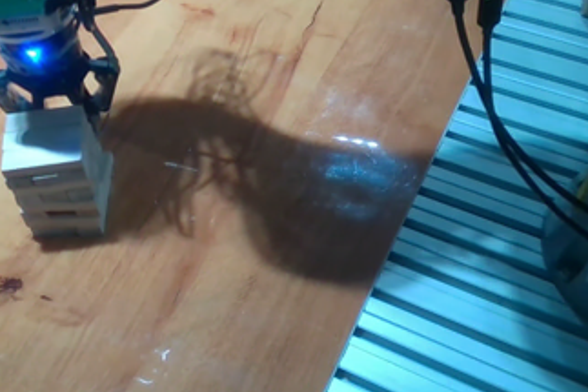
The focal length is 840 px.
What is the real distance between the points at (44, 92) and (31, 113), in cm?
4.0
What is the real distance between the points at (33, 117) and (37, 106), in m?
0.03
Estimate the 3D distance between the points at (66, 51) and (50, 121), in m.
0.12
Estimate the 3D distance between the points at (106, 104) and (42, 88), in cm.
7.0
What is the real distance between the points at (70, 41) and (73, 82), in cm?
6.1
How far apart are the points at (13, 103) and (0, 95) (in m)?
0.02
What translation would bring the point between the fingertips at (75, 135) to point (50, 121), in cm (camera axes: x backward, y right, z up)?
2.6, -2.1, 1.7
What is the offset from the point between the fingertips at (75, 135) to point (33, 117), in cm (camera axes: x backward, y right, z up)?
3.7, -3.6, 2.1
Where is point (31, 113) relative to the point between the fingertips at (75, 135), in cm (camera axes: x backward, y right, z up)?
4.1, -3.6, 2.5
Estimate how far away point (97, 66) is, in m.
0.87
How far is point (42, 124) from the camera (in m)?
0.92
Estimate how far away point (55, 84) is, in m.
0.87
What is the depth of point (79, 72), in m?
0.86
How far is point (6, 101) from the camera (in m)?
0.88
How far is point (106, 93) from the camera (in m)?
0.89
